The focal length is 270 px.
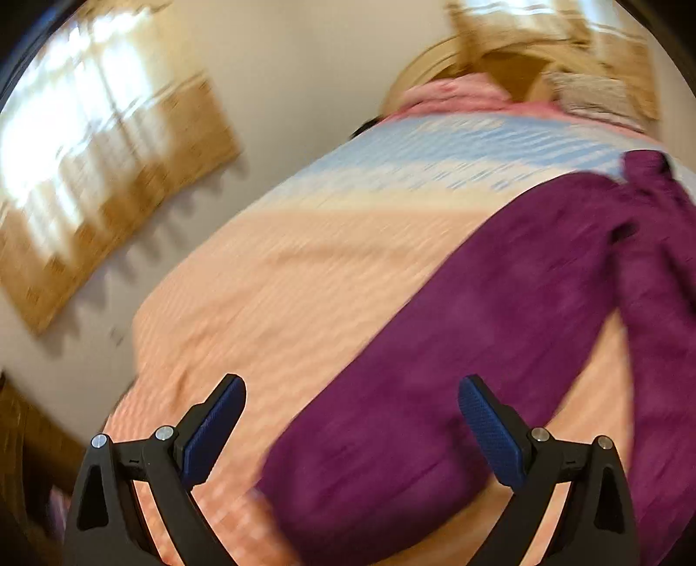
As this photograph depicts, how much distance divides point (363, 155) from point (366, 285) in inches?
22.14

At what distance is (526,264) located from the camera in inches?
7.53

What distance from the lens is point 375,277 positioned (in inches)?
10.44

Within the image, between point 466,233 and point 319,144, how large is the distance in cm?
197.6

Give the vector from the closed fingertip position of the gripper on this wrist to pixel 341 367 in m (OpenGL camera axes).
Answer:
(-0.007, -0.016, -0.069)

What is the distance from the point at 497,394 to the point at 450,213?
0.833ft

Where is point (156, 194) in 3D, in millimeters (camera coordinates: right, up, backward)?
(-901, 489, -931)

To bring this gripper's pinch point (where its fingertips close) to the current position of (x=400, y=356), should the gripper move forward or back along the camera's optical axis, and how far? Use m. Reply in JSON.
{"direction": "forward", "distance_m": 0.044}

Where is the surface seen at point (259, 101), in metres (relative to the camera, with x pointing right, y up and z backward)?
(-0.590, 1.287, -1.311)

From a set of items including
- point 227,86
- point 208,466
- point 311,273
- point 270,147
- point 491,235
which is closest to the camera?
point 208,466

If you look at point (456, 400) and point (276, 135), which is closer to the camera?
point (456, 400)

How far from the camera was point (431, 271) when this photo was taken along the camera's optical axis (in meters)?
0.248

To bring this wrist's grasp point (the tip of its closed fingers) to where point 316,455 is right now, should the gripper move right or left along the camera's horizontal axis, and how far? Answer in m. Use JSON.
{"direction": "left", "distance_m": 0.021}

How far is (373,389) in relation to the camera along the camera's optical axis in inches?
6.47

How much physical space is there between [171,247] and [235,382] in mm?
1402

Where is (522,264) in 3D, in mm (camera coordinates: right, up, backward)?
(145, 30, -192)

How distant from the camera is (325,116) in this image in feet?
5.932

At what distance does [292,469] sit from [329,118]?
2.335 metres

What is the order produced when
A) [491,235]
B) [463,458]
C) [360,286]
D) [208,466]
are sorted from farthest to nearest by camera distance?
1. [360,286]
2. [491,235]
3. [463,458]
4. [208,466]

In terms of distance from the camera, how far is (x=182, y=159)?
101.5 centimetres

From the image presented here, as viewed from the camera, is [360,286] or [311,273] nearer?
[360,286]

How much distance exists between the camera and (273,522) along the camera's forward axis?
0.404ft

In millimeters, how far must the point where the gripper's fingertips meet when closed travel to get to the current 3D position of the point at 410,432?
54

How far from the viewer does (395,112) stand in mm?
1217

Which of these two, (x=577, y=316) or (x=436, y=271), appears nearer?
(x=577, y=316)

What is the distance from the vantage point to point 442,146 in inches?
21.92

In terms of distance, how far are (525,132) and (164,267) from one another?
1618mm
